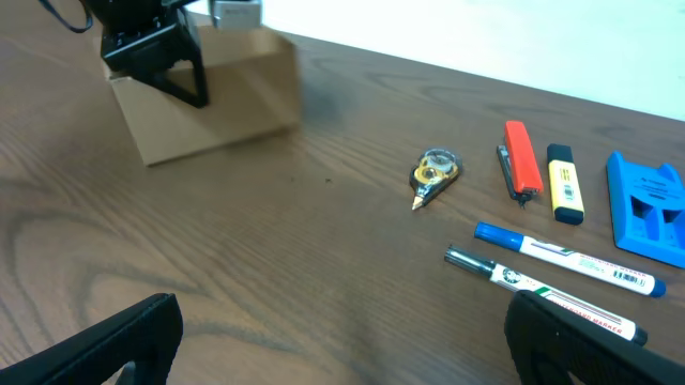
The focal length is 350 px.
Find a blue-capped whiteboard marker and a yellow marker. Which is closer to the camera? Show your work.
Blue-capped whiteboard marker: at (636, 281), depth ≈ 26.3 cm
Yellow marker: at (567, 201), depth ≈ 32.6 cm
Depths: 26.3 < 32.6
Closer to the camera: blue-capped whiteboard marker
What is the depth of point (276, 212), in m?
0.332
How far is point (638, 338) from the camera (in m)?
0.230
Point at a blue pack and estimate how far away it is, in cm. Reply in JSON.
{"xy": [645, 187], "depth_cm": 32.3}
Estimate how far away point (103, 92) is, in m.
0.518
